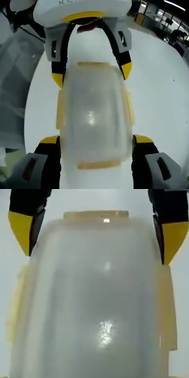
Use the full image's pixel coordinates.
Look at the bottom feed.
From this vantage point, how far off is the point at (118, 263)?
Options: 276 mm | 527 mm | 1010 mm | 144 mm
144 mm
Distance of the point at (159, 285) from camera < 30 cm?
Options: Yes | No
Yes
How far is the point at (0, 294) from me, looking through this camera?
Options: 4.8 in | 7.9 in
7.9 in
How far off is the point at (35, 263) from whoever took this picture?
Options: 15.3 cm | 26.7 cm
15.3 cm
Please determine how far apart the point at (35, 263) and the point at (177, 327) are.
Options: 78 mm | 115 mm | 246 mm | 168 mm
168 mm
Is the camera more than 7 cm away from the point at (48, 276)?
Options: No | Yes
Yes
